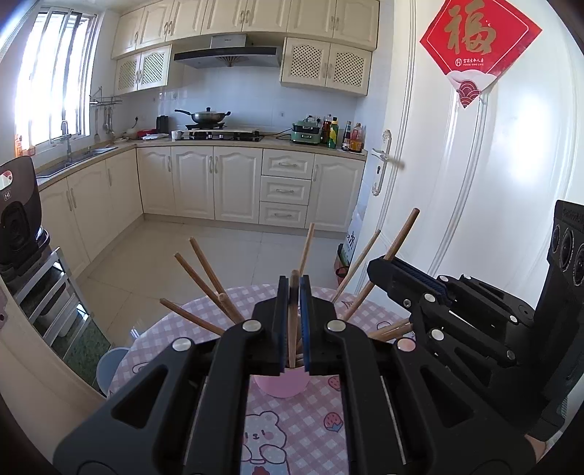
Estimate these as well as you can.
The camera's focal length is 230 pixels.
Using depth, how far is the pink cup at (281, 383) from the point at (154, 239)? No need to be exact. Straight line: 186 cm.
What's the depth of the pink cup at (281, 383) in this frame? No need to be exact. That's 21 cm.
depth of the point at (464, 196)
No need to be exact. The camera is 40 cm from the point at (464, 196).
the depth at the point at (325, 414)? No need to be exact. I'd estimate 22 cm.
How much further from the lens than the point at (248, 330) is the point at (321, 173)? No need to be exact. The point at (321, 173) sits 166 cm further back.
Say the depth of the point at (154, 239). No need to be exact. That's 165 cm.
